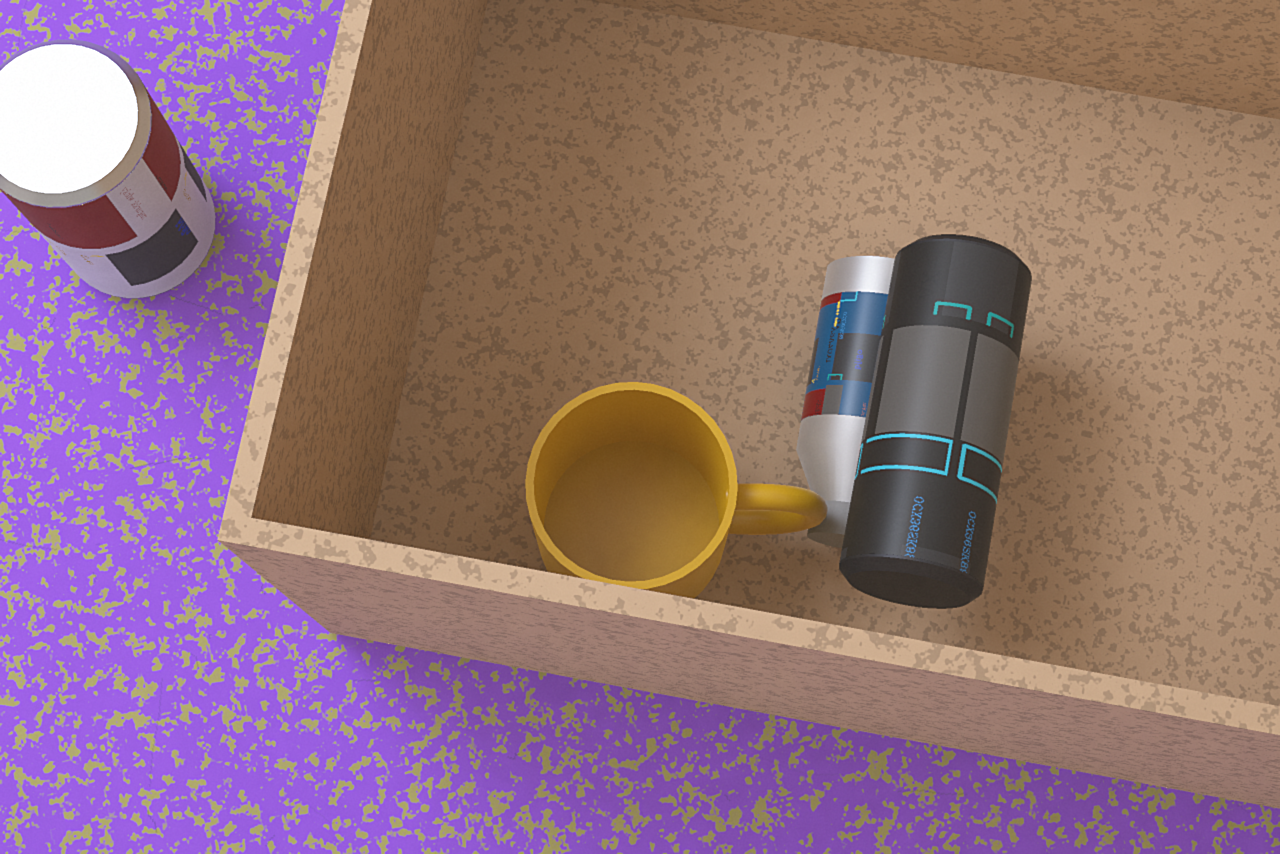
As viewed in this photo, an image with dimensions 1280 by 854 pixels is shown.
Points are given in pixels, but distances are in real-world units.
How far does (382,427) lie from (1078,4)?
0.33 metres

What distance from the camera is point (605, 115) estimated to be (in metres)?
0.84

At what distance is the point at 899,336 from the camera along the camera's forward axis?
2.378 ft

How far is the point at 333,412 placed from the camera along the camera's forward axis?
0.68 meters

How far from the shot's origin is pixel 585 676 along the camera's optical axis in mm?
773

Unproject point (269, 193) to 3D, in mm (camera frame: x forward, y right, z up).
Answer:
(835, -159, 100)

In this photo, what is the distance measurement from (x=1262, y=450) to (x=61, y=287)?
1.670ft

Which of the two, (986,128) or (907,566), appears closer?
(907,566)

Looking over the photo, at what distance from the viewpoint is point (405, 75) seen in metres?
0.69

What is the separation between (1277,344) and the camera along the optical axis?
81.8cm

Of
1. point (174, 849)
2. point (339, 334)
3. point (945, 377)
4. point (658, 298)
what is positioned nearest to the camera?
point (339, 334)

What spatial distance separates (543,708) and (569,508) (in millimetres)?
82

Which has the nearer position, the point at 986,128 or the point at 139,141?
the point at 139,141

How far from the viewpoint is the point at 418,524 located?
79.9 cm

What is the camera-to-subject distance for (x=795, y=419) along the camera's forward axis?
2.657 feet

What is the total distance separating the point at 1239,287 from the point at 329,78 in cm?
41.4

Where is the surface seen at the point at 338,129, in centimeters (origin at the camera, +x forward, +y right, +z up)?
(60.7, -9.4, 9.3)

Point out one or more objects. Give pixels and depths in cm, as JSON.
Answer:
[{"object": "mug", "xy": [647, 492], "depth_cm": 79.8}]
